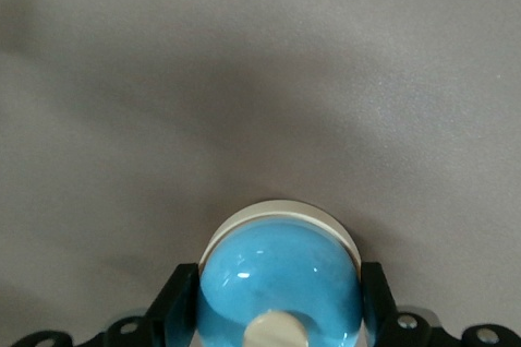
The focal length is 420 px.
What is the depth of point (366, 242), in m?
0.16
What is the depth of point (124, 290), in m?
0.16
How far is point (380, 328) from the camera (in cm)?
11.2
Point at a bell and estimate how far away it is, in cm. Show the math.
Pixel: (282, 278)
Opposite edges: (198, 293), (361, 293)
Span in the image = 361 - 198 = 163 px
True span ≈ 5.3 cm
Depth = focal length * true span / span in the image = 420 * 5.3 / 163 = 13.7 cm
